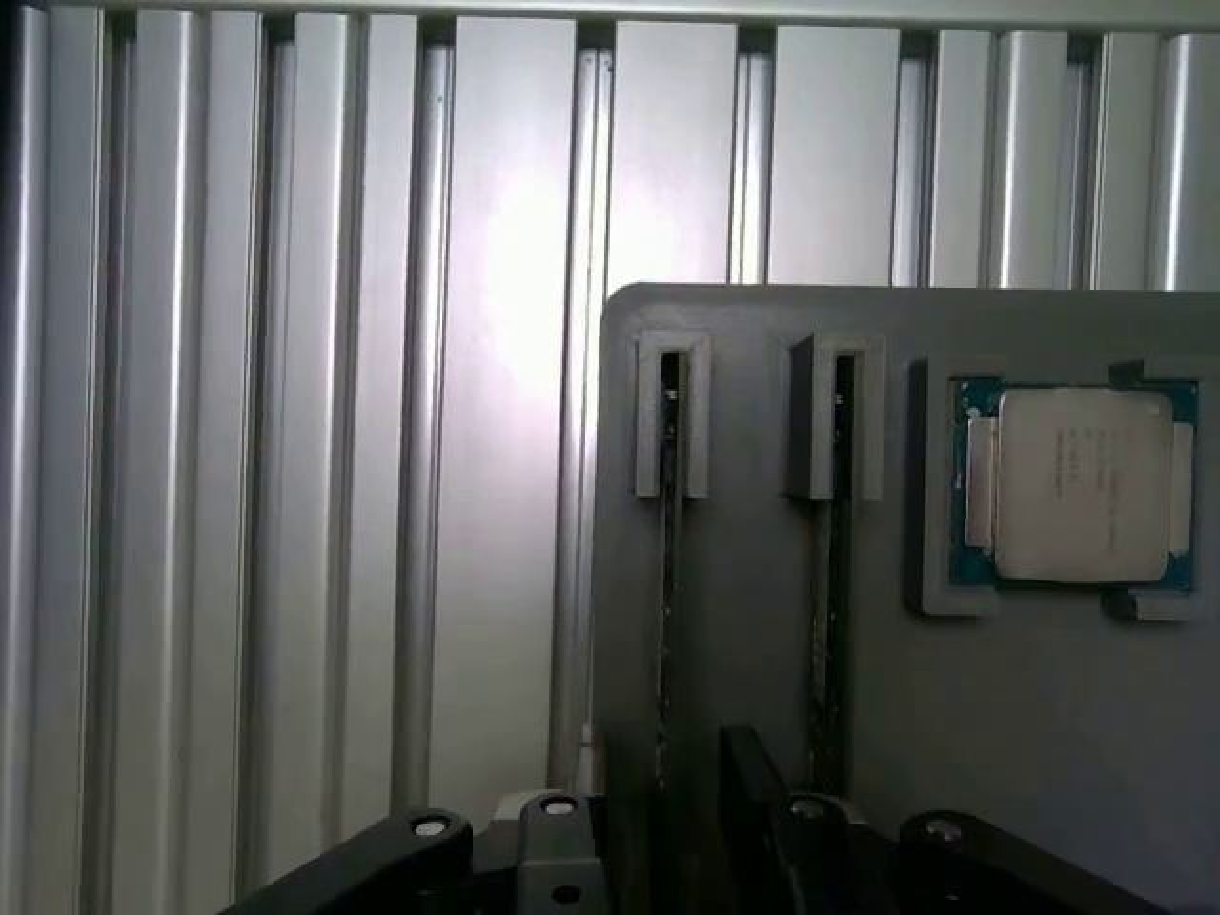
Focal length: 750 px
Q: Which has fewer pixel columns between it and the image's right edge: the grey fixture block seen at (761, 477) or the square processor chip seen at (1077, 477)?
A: The square processor chip
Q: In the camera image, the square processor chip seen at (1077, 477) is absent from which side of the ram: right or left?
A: Left
